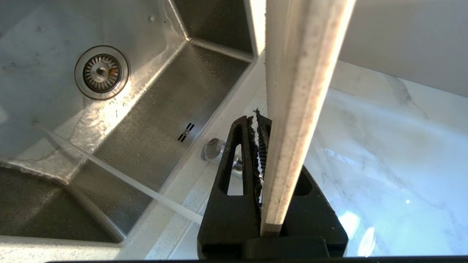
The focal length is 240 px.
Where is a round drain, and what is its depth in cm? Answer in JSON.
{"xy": [101, 68], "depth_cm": 48.6}
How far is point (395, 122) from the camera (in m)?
0.558
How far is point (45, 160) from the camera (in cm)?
45.9
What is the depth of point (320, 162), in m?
0.547
